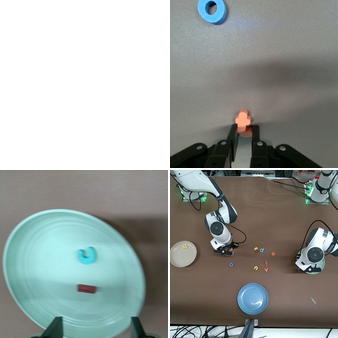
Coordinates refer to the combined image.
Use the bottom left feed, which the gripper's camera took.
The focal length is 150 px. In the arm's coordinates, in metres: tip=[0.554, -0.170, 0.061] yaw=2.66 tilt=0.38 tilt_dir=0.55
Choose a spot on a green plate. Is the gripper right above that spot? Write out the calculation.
Green plate: at (39, 268)
Where the gripper would land: (107, 293)
Gap right in the picture ≈ -0.101 m
Gap up in the picture ≈ 0.032 m
Picture right, in the arm's axes = (cos(yaw), sin(yaw)) = (cos(2.66), sin(2.66)) = (-0.886, 0.463)
Picture up, in the arm's axes = (-sin(yaw), cos(yaw)) = (-0.463, -0.886)
Move = gap right × picture right + gap up × picture up = -0.101 × (-0.886, 0.463) + 0.032 × (-0.463, -0.886) = (0.075, -0.075) m
Goal = tip + move = (0.554, -0.170) + (0.075, -0.075) = (0.629, -0.245) m
Length of the move = √(0.075² + (-0.075)²) = 0.106 m
Lined up (within 0.02 m)? 0.106 ≥ 0.02, so no
